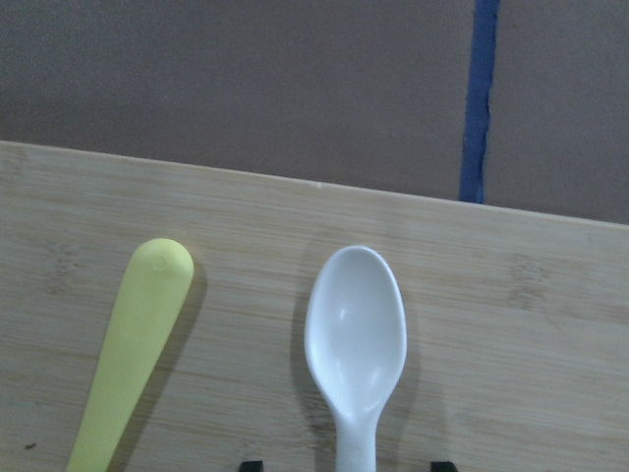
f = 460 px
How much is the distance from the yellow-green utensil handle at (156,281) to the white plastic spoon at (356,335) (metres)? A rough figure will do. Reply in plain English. I'd say 0.07 m.
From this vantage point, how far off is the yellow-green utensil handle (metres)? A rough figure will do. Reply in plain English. The yellow-green utensil handle sits about 0.16 m away.
